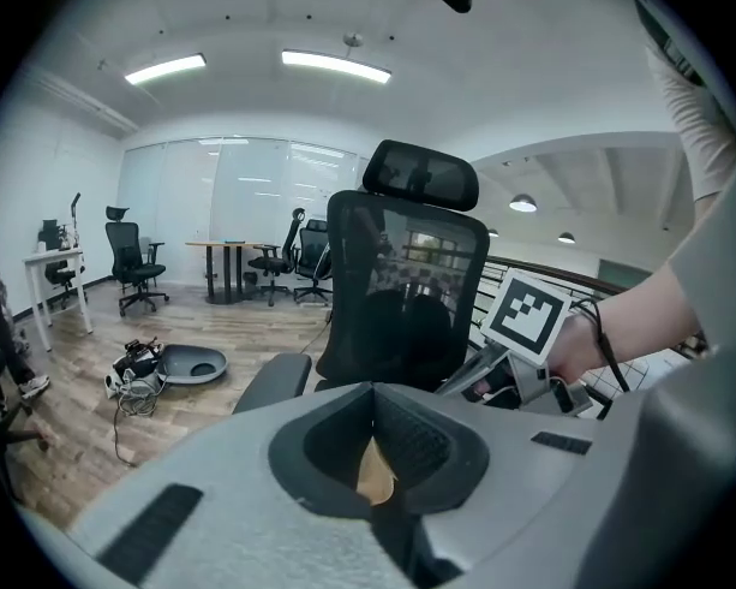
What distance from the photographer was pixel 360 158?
2.715 meters

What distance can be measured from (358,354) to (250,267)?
282.0 cm

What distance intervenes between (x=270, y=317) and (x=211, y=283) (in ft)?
3.885

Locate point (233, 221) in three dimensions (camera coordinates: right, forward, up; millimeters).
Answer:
(-2123, 2383, 1143)

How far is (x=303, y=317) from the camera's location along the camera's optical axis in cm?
204.7

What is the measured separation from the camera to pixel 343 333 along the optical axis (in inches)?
19.09

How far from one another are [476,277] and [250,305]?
2.438 meters

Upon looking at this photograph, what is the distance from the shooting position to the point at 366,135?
2.590 metres

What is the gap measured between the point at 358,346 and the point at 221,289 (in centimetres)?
303.7

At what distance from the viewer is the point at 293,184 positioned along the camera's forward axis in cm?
253.3

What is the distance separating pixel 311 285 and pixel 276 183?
1.753 metres

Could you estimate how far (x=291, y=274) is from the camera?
2.777 metres

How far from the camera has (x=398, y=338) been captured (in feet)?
1.687

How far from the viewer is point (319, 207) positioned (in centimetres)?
276.9

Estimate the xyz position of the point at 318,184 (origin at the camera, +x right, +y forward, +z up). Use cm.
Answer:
(-80.9, 265.2, 179.5)

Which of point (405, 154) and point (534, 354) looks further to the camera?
point (405, 154)

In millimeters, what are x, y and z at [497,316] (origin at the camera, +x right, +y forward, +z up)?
(122, 148, -21)

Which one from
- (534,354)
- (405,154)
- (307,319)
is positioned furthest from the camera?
(307,319)

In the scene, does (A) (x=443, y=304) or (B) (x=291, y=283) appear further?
(B) (x=291, y=283)

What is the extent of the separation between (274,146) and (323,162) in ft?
2.818

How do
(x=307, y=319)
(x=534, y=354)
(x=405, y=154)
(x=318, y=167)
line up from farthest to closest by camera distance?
(x=318, y=167), (x=307, y=319), (x=405, y=154), (x=534, y=354)

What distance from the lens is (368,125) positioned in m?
2.529

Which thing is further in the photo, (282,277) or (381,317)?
(282,277)
